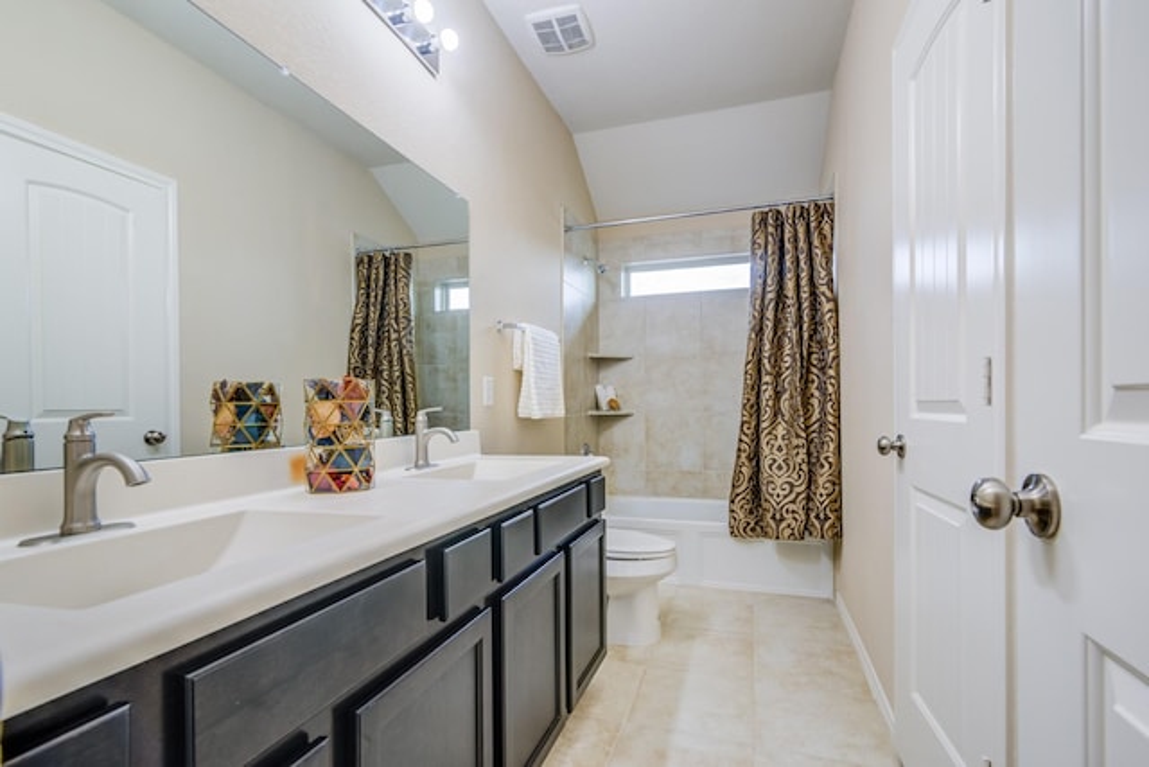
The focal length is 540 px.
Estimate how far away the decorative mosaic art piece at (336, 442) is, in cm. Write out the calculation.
Edge pixels: (343, 377), (345, 492)
Actual size ~ 25.7 cm
Apparent size = sqrt((345 - 343)**2 + (492 - 377)**2) = 115 px
Depth = focal length * actual size / apparent size = 540 * 25.7 / 115 = 120.7 cm
